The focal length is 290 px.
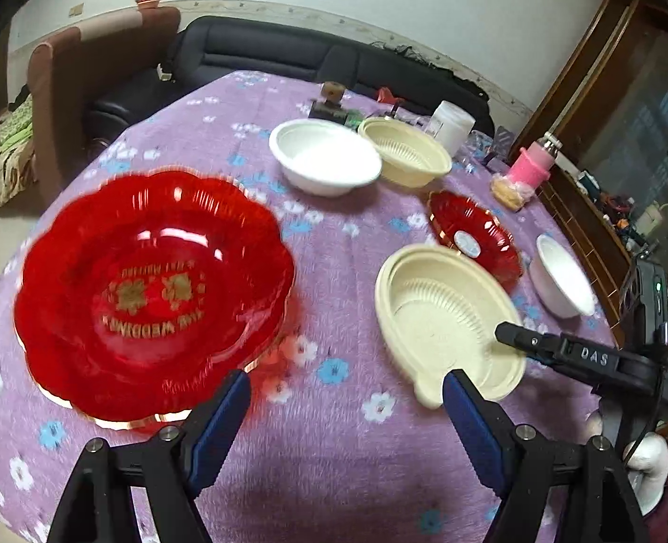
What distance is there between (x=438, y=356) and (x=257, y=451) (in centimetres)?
16.5

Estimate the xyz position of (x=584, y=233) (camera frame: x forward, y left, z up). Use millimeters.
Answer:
(878, -1048, 188)

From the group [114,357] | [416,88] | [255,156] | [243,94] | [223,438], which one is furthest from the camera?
[416,88]

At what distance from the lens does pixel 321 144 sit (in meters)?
0.351

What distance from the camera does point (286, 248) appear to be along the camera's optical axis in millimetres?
196

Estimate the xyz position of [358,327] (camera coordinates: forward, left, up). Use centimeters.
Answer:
(23.0, -2.0, -4.5)

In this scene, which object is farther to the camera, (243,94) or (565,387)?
(243,94)

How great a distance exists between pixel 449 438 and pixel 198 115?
513mm

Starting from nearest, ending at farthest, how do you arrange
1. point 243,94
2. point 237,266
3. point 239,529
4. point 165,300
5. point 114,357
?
1. point 239,529
2. point 114,357
3. point 165,300
4. point 237,266
5. point 243,94

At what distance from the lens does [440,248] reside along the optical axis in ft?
0.835

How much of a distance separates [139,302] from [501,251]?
1.411 ft

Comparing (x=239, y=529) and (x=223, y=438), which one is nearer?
(x=223, y=438)

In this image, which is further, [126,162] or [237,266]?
[126,162]

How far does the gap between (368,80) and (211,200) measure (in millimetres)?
1403

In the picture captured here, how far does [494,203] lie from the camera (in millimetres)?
496

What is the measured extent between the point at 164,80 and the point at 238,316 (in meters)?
1.540

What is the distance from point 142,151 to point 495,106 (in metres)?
1.989

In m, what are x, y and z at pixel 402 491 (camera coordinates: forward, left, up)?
(0.150, -0.045, -0.147)

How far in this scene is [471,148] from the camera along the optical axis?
673 mm

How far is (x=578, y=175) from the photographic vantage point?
1007 mm

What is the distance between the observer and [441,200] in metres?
0.374

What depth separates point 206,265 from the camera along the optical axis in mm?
216

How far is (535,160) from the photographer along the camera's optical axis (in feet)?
1.619
